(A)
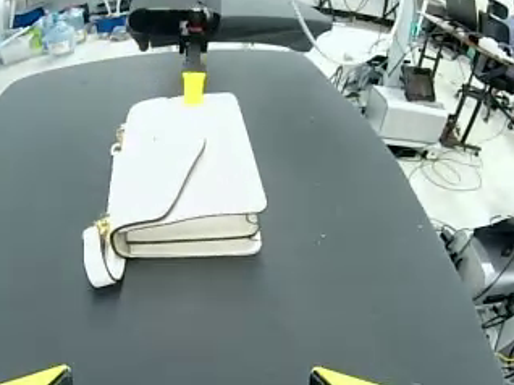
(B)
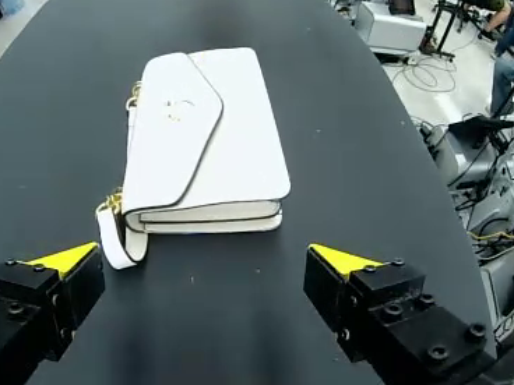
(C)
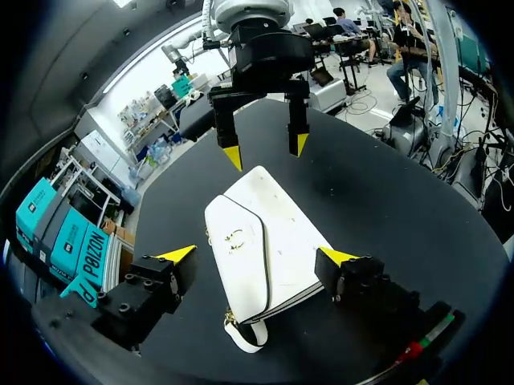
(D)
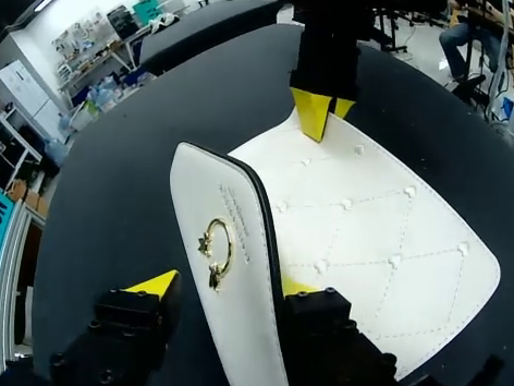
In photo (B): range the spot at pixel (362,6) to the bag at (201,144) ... 1804mm
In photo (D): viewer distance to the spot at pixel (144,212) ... 246mm
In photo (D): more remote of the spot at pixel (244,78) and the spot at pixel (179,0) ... The spot at pixel (179,0)
